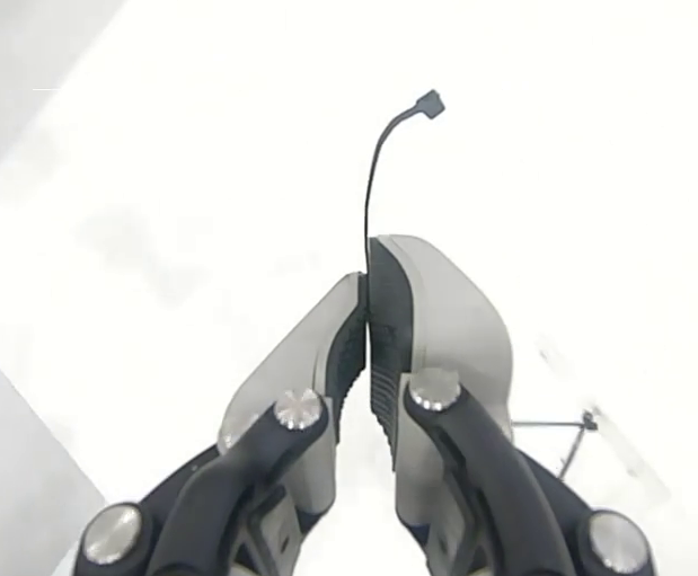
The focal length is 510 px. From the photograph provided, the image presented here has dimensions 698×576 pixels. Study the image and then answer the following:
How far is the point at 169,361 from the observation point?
37.5cm

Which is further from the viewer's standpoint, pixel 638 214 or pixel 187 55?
pixel 187 55

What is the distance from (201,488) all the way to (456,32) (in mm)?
372

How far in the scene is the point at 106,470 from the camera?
370 mm

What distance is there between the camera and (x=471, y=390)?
95 millimetres

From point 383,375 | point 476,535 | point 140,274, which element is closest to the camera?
point 476,535

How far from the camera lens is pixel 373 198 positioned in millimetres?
351

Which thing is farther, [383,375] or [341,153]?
[341,153]

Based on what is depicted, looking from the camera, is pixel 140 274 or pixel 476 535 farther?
pixel 140 274

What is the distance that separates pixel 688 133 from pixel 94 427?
0.449 m

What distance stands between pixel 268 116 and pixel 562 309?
26.1cm

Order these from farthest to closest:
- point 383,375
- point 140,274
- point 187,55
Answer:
point 187,55, point 140,274, point 383,375

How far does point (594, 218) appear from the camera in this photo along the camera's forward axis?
301 mm

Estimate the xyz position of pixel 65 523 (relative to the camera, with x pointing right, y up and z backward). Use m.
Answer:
(-0.630, -0.524, -1.168)

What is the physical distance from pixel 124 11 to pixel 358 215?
330mm

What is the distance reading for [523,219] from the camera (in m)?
0.315

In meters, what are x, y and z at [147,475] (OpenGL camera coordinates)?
(-0.140, -0.129, -0.360)

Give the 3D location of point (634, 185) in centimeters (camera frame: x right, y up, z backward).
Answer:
(17.5, 6.3, -29.7)

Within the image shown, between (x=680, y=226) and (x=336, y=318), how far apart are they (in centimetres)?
26.9

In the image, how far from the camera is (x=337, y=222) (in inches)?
14.00

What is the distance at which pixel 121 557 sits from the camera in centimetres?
6.9

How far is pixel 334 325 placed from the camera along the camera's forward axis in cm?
10.4

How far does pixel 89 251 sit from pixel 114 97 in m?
0.146
